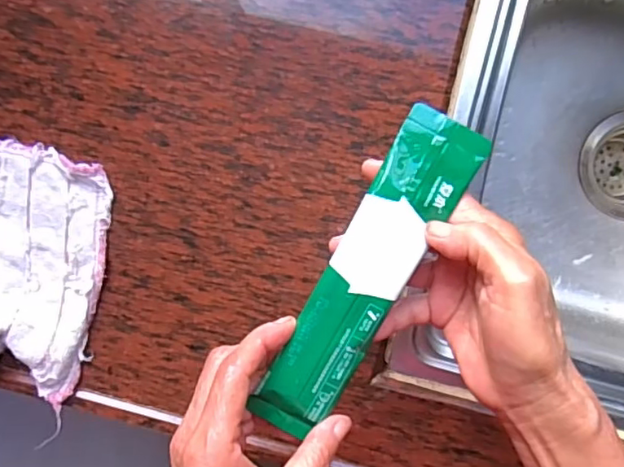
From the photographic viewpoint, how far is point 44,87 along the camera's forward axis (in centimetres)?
39.4

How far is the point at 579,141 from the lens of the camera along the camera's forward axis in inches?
22.68

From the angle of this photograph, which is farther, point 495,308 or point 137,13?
point 137,13

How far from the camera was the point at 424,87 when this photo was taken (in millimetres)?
372

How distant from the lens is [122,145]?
1.286ft

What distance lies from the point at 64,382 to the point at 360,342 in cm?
22.5

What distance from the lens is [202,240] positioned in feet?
1.286

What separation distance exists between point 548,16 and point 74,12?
0.431 meters

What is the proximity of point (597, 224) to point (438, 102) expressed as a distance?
30.3 centimetres

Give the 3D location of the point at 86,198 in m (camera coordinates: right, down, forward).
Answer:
(-0.153, -0.024, 0.389)

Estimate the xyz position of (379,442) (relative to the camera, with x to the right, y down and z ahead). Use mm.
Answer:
(46, 143, 392)

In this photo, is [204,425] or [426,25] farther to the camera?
[426,25]

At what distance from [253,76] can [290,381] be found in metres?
0.203

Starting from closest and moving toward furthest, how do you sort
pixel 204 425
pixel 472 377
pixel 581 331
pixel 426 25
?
pixel 204 425 → pixel 472 377 → pixel 426 25 → pixel 581 331

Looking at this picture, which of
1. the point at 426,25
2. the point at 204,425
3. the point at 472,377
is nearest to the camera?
the point at 204,425

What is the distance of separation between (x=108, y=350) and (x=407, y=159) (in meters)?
0.252

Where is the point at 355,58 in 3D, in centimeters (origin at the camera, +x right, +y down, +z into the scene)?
(2.8, -11.5, 37.5)

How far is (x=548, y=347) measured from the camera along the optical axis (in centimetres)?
25.7

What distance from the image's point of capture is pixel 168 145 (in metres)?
0.390

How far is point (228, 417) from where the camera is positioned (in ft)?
0.854

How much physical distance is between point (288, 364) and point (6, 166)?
24.7 cm

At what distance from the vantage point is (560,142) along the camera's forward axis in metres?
0.576

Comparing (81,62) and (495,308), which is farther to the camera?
(81,62)
